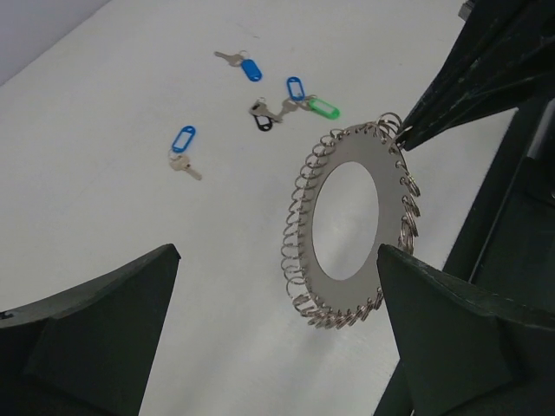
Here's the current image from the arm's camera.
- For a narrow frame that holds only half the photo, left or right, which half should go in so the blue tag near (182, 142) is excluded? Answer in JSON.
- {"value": "right"}
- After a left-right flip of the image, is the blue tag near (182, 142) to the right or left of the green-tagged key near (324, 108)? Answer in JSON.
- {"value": "right"}
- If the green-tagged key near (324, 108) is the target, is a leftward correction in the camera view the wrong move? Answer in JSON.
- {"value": "yes"}
